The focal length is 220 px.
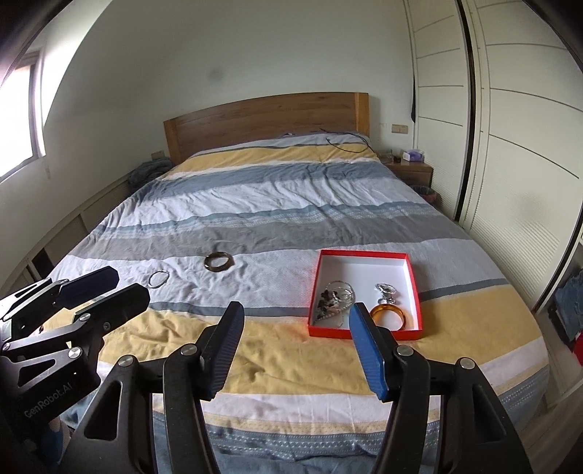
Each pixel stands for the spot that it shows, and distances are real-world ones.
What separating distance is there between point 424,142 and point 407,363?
6.931 feet

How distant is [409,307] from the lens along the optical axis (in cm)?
39.6

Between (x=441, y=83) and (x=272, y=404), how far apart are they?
6.633ft

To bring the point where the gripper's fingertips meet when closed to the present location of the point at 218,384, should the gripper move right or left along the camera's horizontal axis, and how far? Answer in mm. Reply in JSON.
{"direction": "left", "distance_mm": 32}

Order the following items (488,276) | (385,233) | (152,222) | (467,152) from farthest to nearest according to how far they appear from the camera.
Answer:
1. (467,152)
2. (152,222)
3. (385,233)
4. (488,276)

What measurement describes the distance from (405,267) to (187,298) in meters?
0.507

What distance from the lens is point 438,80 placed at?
1097mm

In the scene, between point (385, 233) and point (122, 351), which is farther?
point (385, 233)

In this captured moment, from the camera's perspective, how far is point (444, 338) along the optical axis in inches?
12.60

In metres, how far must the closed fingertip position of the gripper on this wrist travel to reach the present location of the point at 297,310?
0.313

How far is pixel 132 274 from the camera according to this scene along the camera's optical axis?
0.546 meters

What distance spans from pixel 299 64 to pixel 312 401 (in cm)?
209.5

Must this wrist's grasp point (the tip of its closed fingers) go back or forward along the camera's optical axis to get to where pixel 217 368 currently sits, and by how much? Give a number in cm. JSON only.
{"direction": "back", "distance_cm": 5.3}

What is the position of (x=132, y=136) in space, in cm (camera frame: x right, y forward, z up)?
(-169.1, 163.2, 114.8)

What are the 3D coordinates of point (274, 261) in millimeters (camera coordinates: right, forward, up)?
(-55, 551, -33)

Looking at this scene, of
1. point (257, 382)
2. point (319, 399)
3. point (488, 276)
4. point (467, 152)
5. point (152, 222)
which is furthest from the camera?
point (467, 152)

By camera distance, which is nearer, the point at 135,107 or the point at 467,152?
the point at 467,152

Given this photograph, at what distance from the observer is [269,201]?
2.820 feet

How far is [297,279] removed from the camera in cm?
49.6

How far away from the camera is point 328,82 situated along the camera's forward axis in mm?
1506

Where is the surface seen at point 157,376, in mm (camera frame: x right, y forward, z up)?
(-54, 65, -50)

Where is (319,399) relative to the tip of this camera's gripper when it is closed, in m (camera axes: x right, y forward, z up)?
(0.032, 0.147, -0.185)

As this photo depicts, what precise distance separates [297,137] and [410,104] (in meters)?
1.145

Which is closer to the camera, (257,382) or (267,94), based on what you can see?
(257,382)

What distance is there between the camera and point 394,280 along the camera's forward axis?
1.503 feet

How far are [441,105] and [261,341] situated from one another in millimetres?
1901

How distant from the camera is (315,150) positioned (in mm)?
1444
